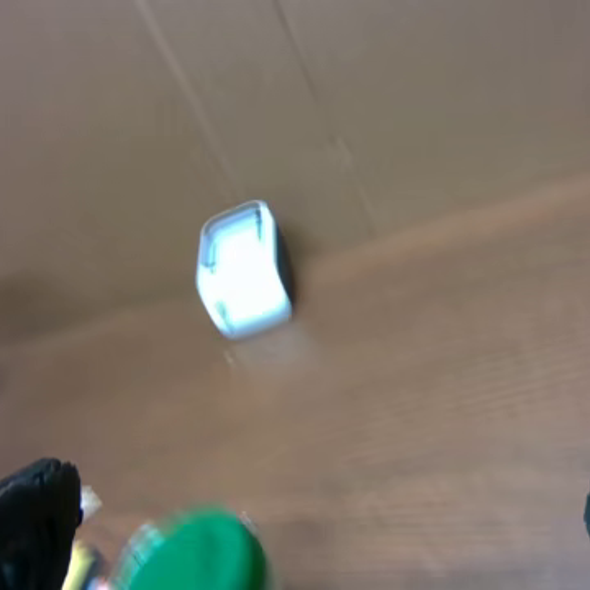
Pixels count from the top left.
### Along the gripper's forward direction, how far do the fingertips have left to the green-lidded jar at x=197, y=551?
The green-lidded jar at x=197, y=551: 3.9 in.

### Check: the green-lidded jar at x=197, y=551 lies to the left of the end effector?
yes

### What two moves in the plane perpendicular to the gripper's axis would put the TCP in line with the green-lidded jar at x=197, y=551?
The gripper should go 2.5 in left and 5.3 in down.

